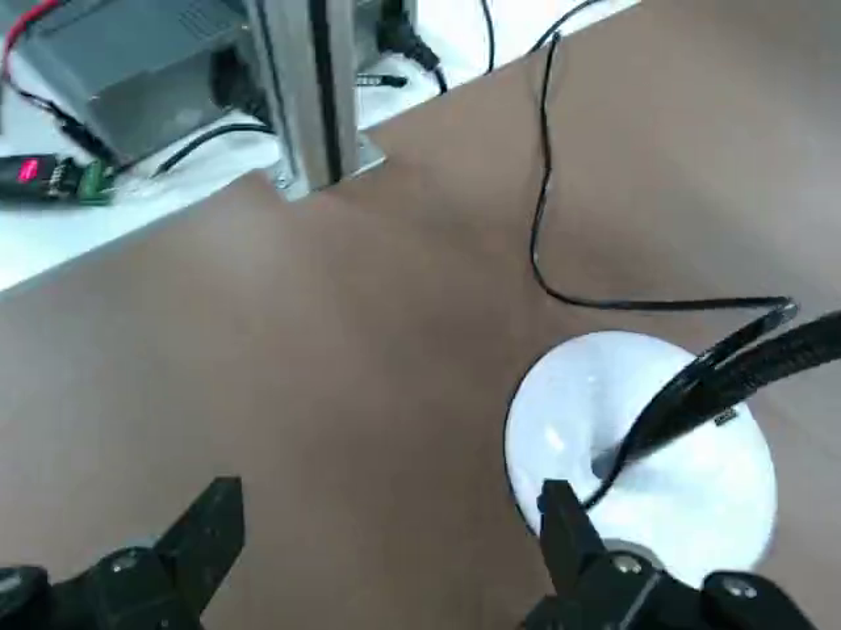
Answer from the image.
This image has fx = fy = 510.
Along the gripper's pointing direction, the metal post @ (309,93) lies ahead of the fingertips by 0.138 m.
With respect to the fingers, the metal post @ (309,93) is located on the left.
Relative to where the jaws point in the wrist view, the metal post @ (309,93) is 0.158 m up.
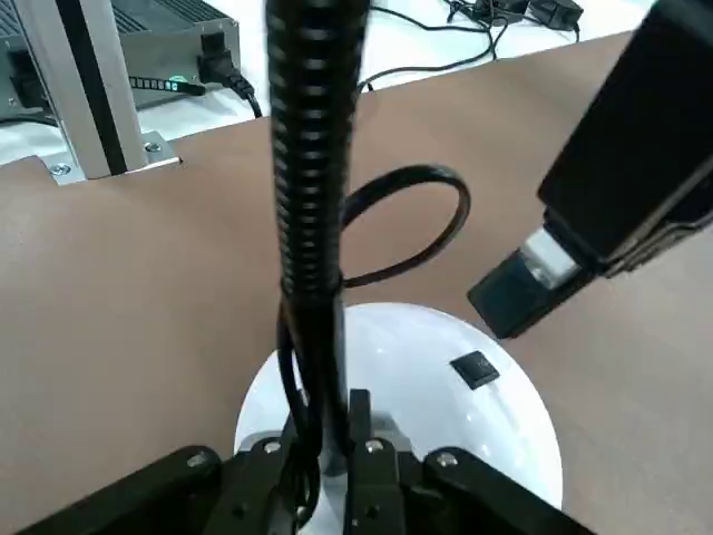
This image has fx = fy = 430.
Along the gripper's pointing direction, the black switch lies ahead of the fingertips by 0.050 m.
With respect to the fingers, the black switch is located on the right.
